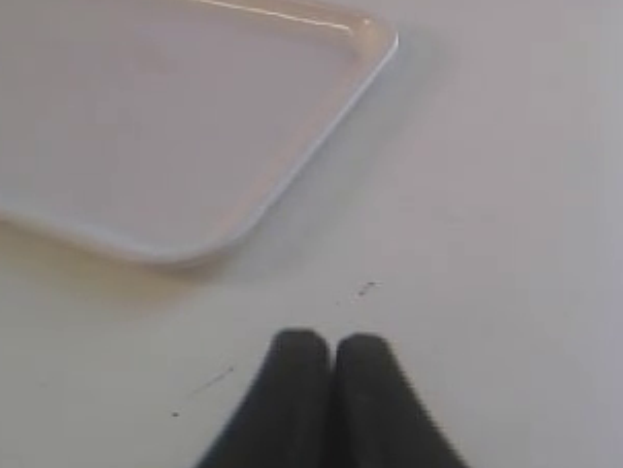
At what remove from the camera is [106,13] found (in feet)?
1.761

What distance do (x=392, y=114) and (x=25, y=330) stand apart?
0.599 ft

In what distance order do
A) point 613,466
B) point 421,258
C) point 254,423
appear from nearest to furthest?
1. point 254,423
2. point 613,466
3. point 421,258

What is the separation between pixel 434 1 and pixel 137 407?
0.287 meters

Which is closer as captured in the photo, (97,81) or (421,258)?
(421,258)

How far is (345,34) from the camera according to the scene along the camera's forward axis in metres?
0.505

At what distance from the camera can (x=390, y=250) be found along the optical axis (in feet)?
1.259

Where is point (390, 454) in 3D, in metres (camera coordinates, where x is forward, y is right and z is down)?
(0.091, 0.007, 0.019)

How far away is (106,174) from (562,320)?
0.197 m

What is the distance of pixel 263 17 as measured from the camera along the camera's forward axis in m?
0.523

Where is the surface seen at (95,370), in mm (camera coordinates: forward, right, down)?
(349, -72, 45)

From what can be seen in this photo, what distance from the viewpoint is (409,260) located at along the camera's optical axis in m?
0.379

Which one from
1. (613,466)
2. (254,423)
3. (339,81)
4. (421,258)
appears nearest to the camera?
(254,423)

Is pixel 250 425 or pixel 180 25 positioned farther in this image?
pixel 180 25

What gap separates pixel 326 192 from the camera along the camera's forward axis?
16.23 inches

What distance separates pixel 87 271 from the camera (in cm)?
38.6

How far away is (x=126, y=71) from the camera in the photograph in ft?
1.610

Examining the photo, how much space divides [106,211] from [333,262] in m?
0.097

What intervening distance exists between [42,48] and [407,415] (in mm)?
455

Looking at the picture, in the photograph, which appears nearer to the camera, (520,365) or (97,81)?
(520,365)

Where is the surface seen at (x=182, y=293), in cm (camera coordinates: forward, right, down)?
(37.4, -4.7, 2.1)

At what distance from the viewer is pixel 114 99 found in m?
0.473

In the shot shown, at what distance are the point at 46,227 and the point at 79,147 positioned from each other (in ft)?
0.188
